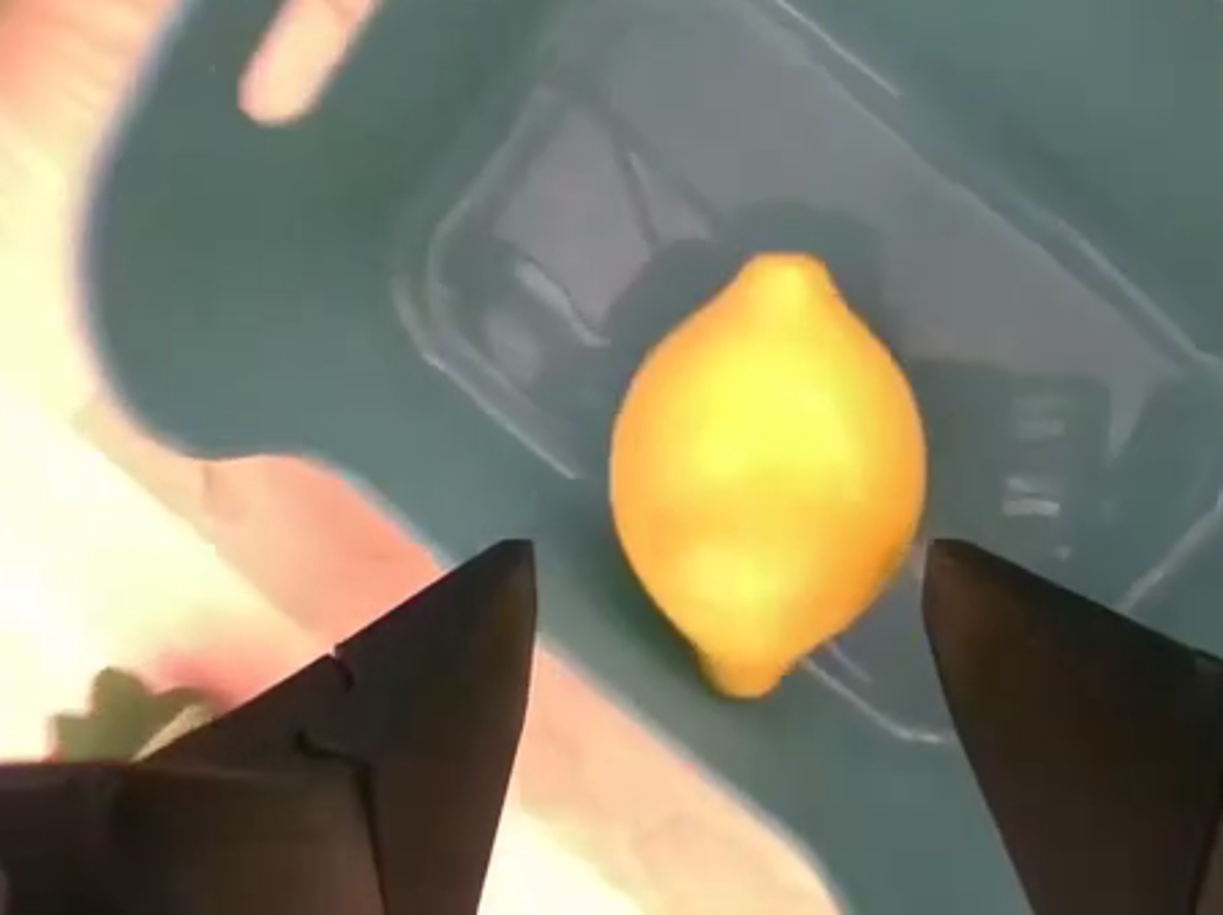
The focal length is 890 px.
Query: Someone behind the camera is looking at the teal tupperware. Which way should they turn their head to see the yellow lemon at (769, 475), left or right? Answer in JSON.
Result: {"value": "left"}
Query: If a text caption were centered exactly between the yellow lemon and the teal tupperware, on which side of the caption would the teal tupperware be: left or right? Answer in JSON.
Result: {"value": "right"}
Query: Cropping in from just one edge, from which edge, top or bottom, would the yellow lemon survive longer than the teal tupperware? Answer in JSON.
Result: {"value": "top"}
